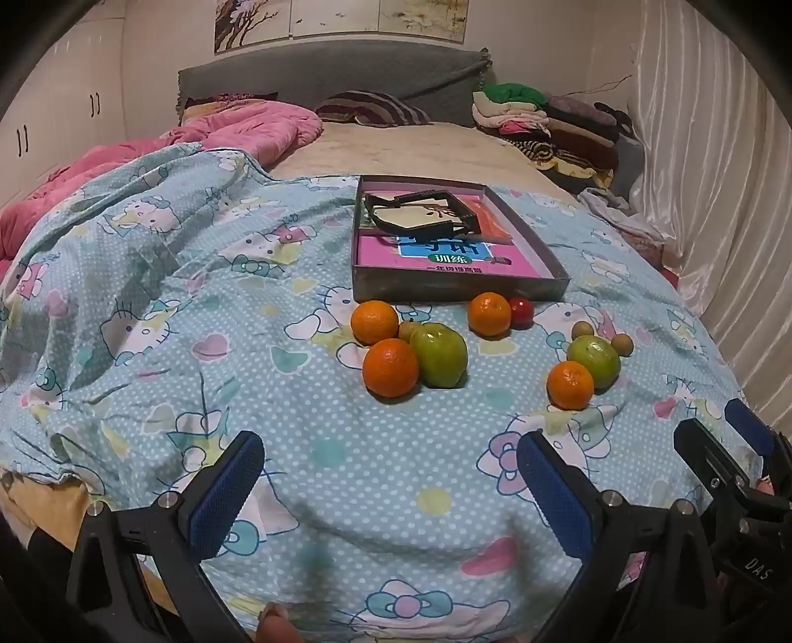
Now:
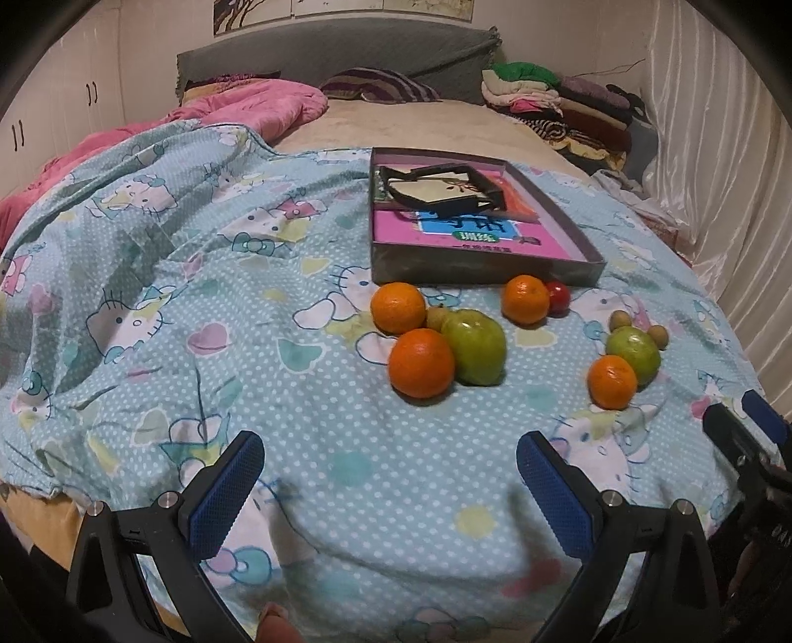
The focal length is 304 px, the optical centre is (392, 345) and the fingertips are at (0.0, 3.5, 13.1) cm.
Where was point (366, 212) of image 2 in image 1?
[350, 238]
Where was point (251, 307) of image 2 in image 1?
[248, 321]
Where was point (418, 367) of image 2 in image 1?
[387, 370]
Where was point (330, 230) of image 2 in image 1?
[319, 254]
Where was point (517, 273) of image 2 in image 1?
[483, 290]
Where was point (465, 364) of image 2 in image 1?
[428, 369]
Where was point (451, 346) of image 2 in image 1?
[416, 353]
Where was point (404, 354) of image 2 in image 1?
[375, 360]
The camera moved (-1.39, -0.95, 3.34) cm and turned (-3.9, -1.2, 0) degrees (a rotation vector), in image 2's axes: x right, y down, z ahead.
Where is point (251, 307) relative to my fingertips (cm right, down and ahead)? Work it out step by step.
Match in image 1: (248, 321)
Lens distortion: small
Corrected for the turn = (248, 321) rotated by (3.9, 1.2, 0) degrees = (255, 300)
Parallax in y = 300 - 307 = -7 px, too small to triangulate
Depth by eye ≈ 19.5 cm
Right of the camera ≈ -9.9 cm
Down from the camera ≈ -2.7 cm
From the fingertips = (right, down, depth) - fingertips = (-9.9, -2.7, 19.5) - (0.0, 3.5, 13.1) = (-9.9, -6.2, 6.4) cm
Between the fingers? no
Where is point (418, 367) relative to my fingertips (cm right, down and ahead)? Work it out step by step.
Match in image 1: (387, 370)
Lens distortion: small
Corrected for the turn = (387, 370) rotated by (3.9, 1.2, 0) degrees = (393, 349)
Parallax in x = 393 - 418 = -25 px
Pixels from centre = 393 - 392 = 1 px
Depth = (focal length × move right - pixels from centre × move ahead) / parallax = (304 × (-1.39) - 1 × 3.34) / (-25) = (-422.56 - 3.34) / (-25) = -425.9 / (-25) = 17.0 cm
Right of the camera = (x - centre x) × depth / focal length = (418 - 392) × 17.0 / 304 = 1.5 cm
Down from the camera = (y - centre y) × depth / focal length = (367 - 345) × 17.0 / 304 = 1.2 cm
From the fingertips = (right, down, depth) - fingertips = (1.5, 1.2, 17.0) - (0.0, 3.5, 13.1) = (1.5, -2.3, 3.9) cm
Between the fingers? no
